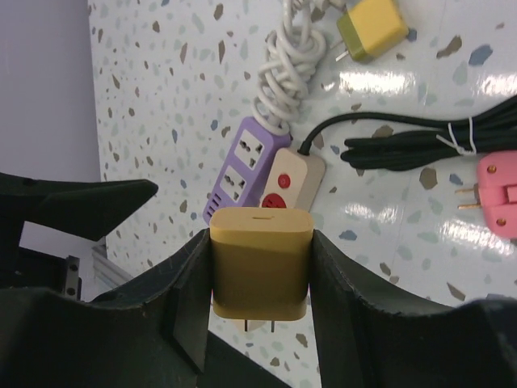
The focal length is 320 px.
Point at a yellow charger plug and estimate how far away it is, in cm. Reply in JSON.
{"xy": [261, 244], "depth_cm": 12.5}
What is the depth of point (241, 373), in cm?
47.9
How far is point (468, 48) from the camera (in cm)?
23.8
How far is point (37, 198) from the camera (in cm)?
20.3
